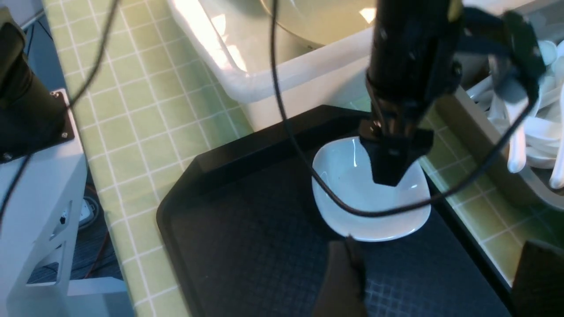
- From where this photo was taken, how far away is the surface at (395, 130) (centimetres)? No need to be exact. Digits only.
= 30
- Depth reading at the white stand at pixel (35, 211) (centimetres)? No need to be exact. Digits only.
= 51
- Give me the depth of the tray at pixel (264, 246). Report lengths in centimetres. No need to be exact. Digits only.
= 45
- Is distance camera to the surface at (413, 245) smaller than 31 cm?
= no
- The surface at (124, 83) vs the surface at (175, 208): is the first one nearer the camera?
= no
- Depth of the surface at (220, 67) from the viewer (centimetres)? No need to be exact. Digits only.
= 38
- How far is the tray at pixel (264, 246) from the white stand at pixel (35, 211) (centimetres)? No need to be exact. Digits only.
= 31
